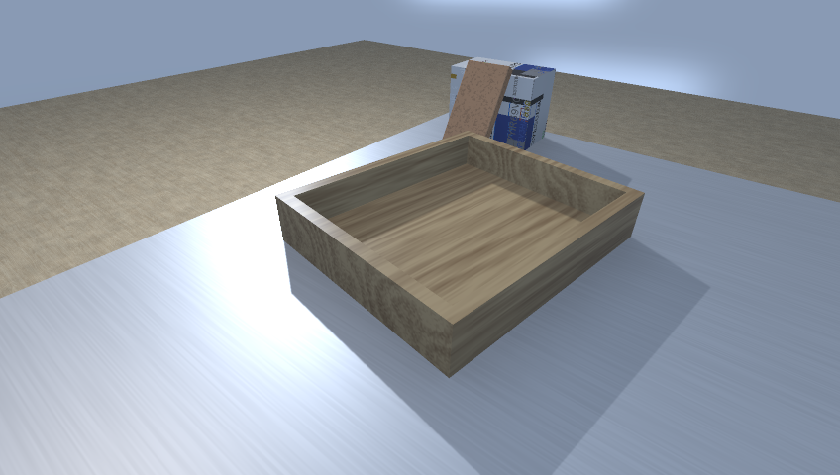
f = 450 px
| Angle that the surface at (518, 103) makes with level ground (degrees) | 90 |
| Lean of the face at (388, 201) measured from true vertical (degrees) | 89 |
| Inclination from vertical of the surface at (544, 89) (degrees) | 0 |
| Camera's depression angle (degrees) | 33 |
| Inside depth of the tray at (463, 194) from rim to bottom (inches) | 1.0 |
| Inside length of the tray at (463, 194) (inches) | 6.4 |
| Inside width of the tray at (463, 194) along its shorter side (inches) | 5.4 |
